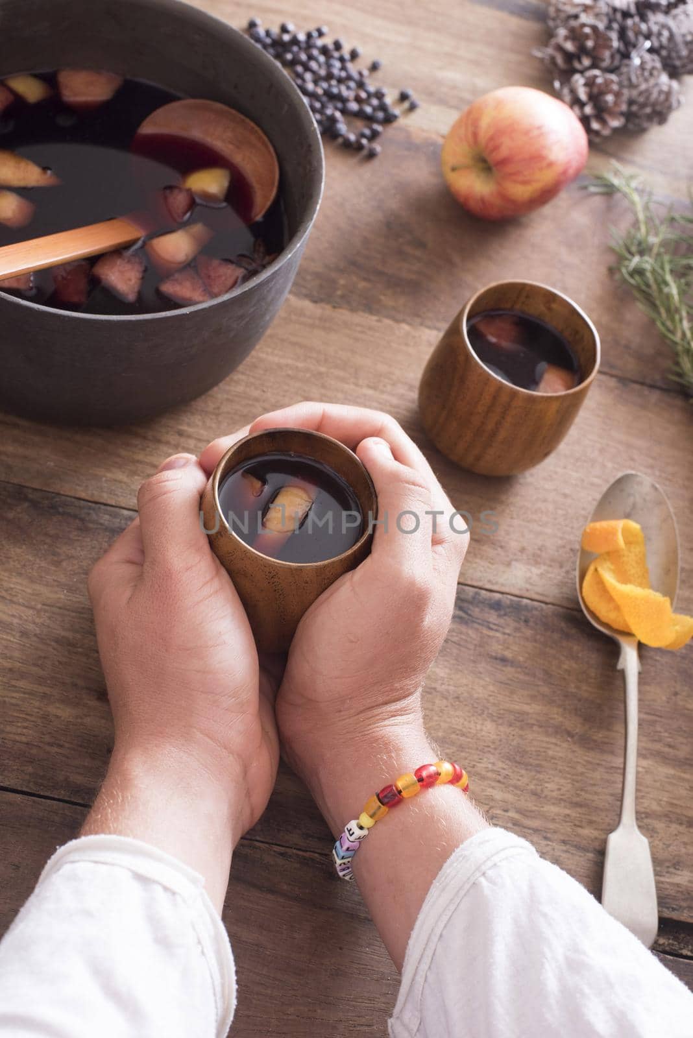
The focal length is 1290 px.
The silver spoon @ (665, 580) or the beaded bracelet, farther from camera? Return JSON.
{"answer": "silver spoon"}
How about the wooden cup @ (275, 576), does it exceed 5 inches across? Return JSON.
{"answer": false}
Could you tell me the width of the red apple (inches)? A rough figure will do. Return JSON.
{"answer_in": 3}
